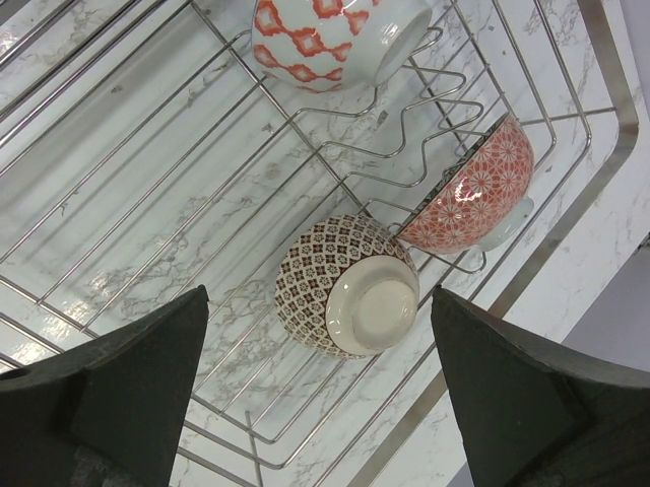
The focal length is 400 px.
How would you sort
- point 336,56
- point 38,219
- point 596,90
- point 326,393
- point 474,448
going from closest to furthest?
point 474,448 → point 336,56 → point 38,219 → point 326,393 → point 596,90

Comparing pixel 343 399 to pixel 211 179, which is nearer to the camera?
pixel 211 179

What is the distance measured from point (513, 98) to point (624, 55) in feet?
0.605

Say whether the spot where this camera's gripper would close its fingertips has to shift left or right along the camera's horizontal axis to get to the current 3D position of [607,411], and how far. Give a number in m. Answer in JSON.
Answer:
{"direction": "right", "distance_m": 0.044}

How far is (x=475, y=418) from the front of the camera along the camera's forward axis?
108 millimetres

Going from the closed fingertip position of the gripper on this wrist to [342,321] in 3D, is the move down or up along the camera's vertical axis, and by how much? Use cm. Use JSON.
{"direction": "down", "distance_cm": 3.0}

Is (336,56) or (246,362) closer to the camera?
(336,56)

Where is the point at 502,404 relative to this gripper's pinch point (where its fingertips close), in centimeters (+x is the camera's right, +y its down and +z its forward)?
(4.4, 1.7, -5.7)

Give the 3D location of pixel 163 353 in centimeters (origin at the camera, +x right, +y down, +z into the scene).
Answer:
(-4.4, 3.0, 10.9)

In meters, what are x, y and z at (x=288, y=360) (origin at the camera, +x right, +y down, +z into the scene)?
(-0.030, 0.102, 0.348)

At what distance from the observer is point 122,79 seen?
25.0cm

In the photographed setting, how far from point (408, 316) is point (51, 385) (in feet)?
0.772

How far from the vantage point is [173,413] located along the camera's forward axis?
0.380 ft

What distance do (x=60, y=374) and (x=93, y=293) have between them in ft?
0.733

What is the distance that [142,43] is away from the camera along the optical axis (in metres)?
0.250

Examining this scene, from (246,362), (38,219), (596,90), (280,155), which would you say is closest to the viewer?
(38,219)

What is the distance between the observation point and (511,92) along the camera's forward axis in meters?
0.391

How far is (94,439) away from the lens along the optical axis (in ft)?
0.253

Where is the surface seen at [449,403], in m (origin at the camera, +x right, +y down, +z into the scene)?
(0.144, 0.182, 0.452)

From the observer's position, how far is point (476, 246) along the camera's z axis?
27.1cm

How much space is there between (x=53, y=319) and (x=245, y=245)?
0.451ft

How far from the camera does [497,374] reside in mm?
95

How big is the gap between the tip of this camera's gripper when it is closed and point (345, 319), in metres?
0.117

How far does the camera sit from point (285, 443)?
1.211 ft

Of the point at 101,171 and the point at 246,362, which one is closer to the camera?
the point at 101,171

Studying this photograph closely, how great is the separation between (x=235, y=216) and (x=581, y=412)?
0.867ft

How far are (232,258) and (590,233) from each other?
45.5 cm
